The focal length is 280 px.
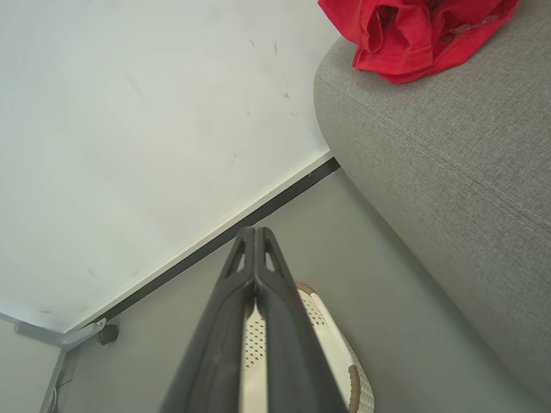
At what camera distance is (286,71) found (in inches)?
23.58

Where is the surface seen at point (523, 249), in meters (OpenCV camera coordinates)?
(0.160, 0.027, 0.177)

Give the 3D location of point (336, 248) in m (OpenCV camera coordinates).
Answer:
(0.136, 0.095, 0.622)

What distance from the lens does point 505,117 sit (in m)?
0.200

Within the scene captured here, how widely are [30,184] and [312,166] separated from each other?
2.224ft

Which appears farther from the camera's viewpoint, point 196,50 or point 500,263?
point 196,50

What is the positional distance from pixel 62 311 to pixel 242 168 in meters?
0.788

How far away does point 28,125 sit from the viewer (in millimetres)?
553

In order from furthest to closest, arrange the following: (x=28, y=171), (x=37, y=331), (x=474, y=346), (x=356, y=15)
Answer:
(x=37, y=331)
(x=28, y=171)
(x=474, y=346)
(x=356, y=15)

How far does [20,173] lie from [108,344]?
1.928 feet

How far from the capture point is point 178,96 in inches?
23.01

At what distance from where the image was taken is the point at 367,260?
1.850ft

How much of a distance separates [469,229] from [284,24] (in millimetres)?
511

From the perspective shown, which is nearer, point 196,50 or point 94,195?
point 196,50

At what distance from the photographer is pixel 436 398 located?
0.371m

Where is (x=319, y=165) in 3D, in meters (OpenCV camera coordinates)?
(0.113, -0.105, 0.729)

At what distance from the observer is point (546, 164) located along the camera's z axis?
171mm

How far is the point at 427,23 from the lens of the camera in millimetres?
243

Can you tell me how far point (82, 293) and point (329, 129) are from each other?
0.894 m

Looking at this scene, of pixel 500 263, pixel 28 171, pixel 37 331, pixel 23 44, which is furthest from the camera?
pixel 37 331

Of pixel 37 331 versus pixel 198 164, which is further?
pixel 37 331

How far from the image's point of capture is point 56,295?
2.696ft

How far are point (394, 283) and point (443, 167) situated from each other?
33.7 cm
